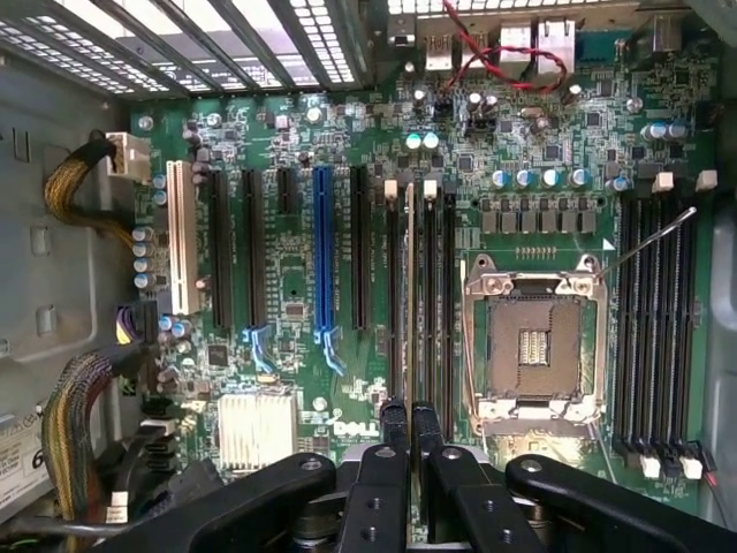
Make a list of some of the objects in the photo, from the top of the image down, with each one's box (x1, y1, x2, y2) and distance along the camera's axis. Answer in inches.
- red black wire: [443, 0, 568, 94]; 8.7 in
- green motherboard: [131, 33, 719, 513]; 9.3 in
- multicolored cable bundle: [45, 138, 134, 248]; 7.8 in
- white expansion slot: [167, 161, 200, 315]; 9.9 in
- black memory slot: [350, 166, 371, 331]; 9.8 in
- blue expansion slot: [312, 166, 344, 376]; 9.9 in
- black memory slot: [276, 167, 298, 215]; 9.9 in
- black memory slot: [242, 169, 267, 328]; 9.8 in
- black memory slot: [208, 172, 233, 328]; 10.1 in
- black memory slot: [439, 194, 456, 440]; 10.0 in
- black memory slot: [420, 198, 439, 404]; 9.7 in
- black memory slot: [653, 198, 681, 450]; 9.5 in
- black memory slot: [387, 199, 402, 396]; 9.8 in
- black memory slot: [613, 199, 638, 459]; 9.6 in
- black memory slot: [671, 202, 698, 446]; 9.2 in
- black memory slot: [635, 202, 659, 452]; 9.3 in
- multicolored cable bundle: [41, 353, 114, 552]; 7.7 in

